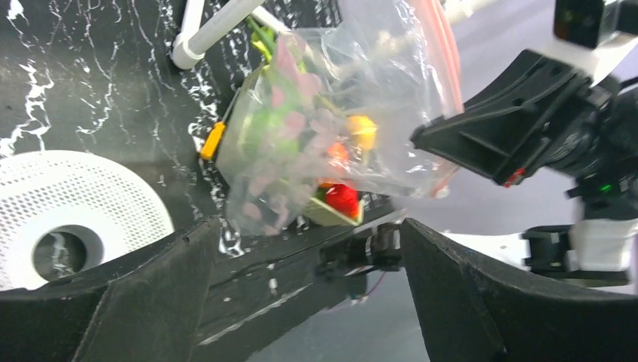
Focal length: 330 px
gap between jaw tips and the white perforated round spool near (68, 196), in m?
0.279 metres
